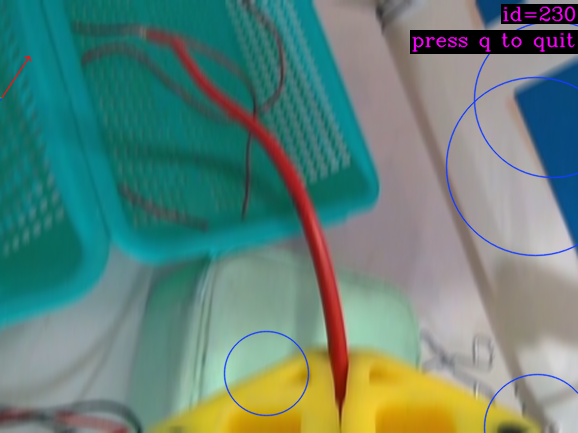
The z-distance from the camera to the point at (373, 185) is 46.4cm.
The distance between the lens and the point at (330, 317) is 8.6cm.
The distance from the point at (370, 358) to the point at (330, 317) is 1.0cm.
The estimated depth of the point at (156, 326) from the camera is 37.1cm.
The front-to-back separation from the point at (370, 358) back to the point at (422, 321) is 52.4cm.
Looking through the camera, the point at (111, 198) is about 30.4cm away.
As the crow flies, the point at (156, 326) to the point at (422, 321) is 35.8cm.
